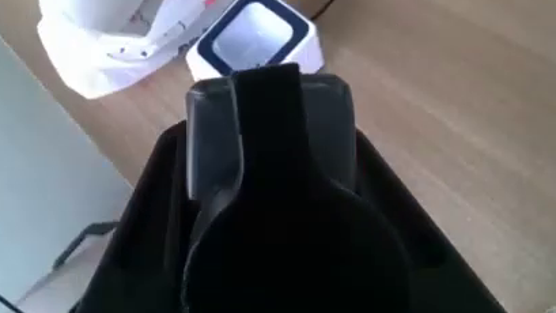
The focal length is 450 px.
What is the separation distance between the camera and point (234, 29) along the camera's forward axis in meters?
0.441

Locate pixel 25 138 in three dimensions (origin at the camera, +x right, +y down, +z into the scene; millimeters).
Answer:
(-828, -60, 1373)

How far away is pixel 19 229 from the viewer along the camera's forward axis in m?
1.254

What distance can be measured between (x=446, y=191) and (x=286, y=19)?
21.2 centimetres

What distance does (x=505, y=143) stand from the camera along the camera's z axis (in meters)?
0.423

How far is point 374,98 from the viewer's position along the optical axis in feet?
1.501

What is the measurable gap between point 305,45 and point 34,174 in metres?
1.206

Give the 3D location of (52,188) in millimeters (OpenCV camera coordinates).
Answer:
(-691, 99, 1293)

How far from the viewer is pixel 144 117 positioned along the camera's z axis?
48.9 cm

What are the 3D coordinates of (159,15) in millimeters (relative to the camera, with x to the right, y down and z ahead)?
(-118, -141, 437)

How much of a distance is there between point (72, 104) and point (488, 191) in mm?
447

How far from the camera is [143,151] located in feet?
1.549

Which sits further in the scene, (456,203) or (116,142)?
(116,142)

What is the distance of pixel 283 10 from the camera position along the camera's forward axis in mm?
430

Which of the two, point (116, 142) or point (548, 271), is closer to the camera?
point (548, 271)

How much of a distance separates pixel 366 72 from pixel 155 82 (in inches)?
9.13

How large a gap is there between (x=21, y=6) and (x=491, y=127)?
0.606 meters

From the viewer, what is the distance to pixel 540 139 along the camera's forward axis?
0.419 m

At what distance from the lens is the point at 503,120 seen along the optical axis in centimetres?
43.0

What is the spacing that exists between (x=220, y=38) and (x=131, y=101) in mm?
137

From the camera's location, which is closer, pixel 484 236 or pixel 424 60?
pixel 484 236
